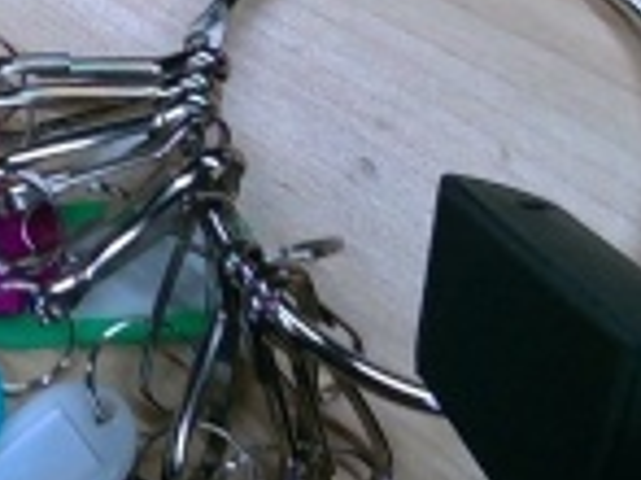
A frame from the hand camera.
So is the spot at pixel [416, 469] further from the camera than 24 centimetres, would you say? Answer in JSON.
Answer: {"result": false}
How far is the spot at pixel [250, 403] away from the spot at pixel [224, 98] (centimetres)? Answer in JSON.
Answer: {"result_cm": 5}
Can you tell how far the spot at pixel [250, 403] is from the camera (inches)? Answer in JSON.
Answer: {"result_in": 6}
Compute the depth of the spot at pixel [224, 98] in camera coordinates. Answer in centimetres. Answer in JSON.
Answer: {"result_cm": 16}
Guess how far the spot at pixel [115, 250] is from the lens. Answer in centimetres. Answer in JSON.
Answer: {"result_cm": 14}
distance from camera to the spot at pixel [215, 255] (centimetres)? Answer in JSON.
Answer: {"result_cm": 14}
